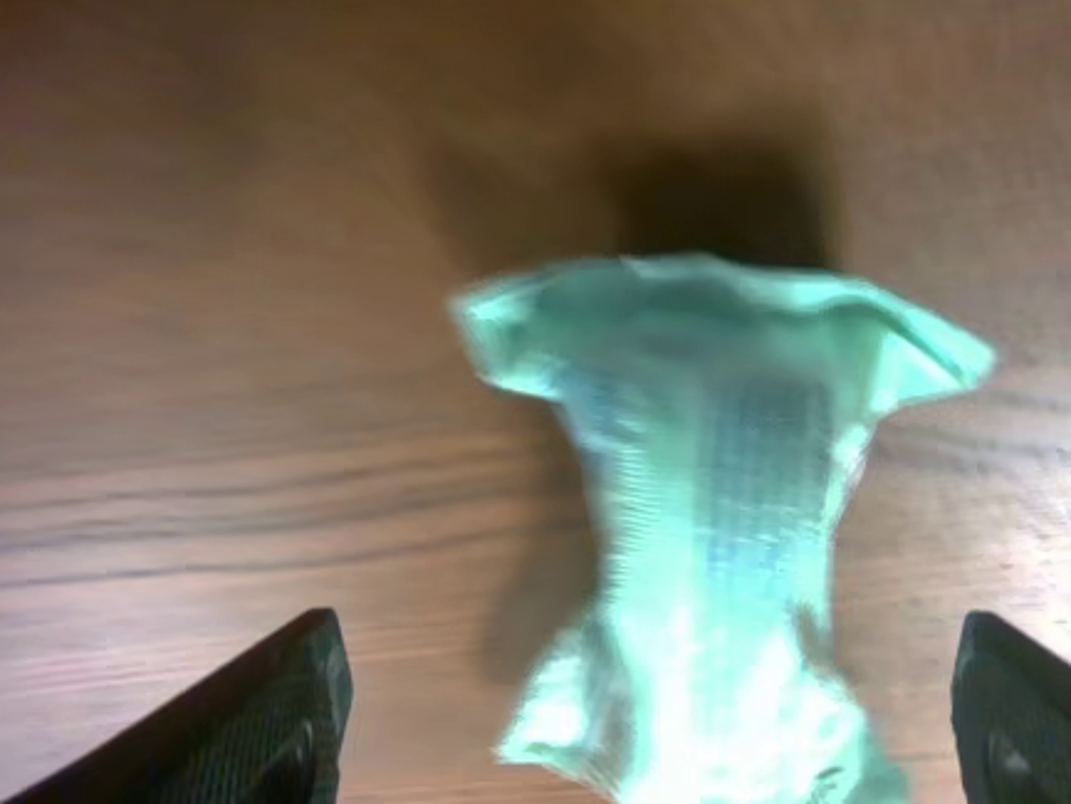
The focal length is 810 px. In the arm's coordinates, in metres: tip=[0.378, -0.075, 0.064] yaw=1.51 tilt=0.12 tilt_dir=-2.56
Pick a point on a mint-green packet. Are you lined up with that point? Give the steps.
Mint-green packet: pixel (723, 369)
Going straight down, the gripper lands at: (667, 521)
Gap right in the image ≈ 0.008 m
Gap up in the image ≈ 0.023 m
Image right, in the arm's axes = (cos(yaw), sin(yaw)) = (cos(1.51), sin(1.51)) = (0.061, 0.998)
Image up, in the arm's axes = (-sin(yaw), cos(yaw)) = (-0.998, 0.061)
Move = gap right × image right + gap up × image up = 0.008 × (0.061, 0.998) + 0.023 × (-0.998, 0.061) = (-0.022, 0.009) m
Target = tip + move = (0.378, -0.075) + (-0.022, 0.009) = (0.356, -0.066) m
Distance to move = √((-0.022)² + 0.009²) = 0.024 m
Lined up (within 0.02 m)? 0.024 ≥ 0.02, so no
